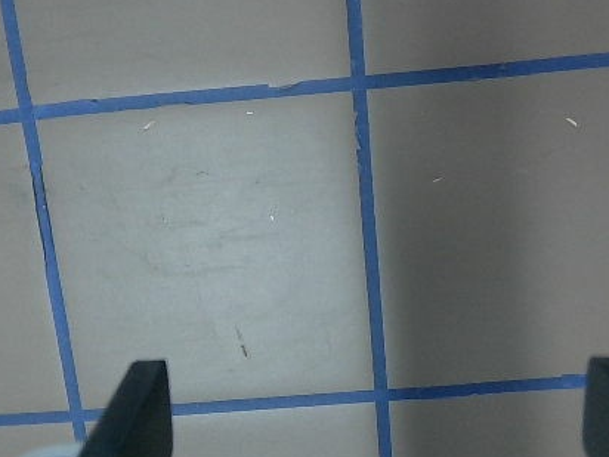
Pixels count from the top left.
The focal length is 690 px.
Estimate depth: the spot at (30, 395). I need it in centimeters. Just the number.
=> 55.3
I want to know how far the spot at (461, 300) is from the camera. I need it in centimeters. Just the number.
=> 51.4
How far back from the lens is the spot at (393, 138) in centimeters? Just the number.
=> 48.7
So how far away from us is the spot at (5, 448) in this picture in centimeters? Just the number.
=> 56.5
